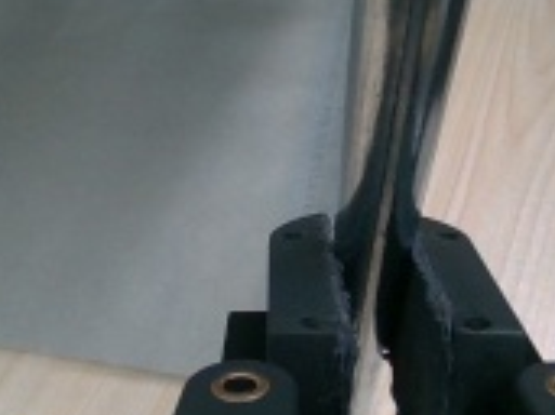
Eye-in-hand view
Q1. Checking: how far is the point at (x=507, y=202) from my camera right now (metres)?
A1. 0.250 metres or so.

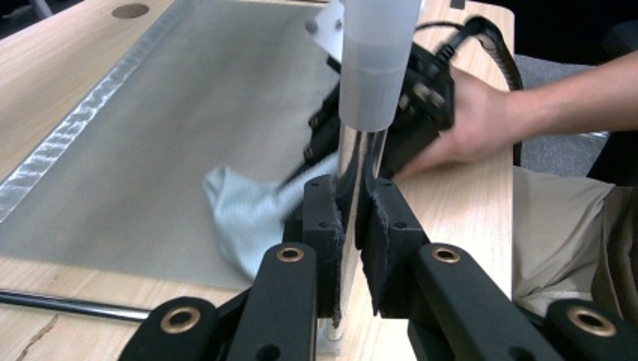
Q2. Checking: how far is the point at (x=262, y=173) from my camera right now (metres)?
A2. 0.279 metres or so.

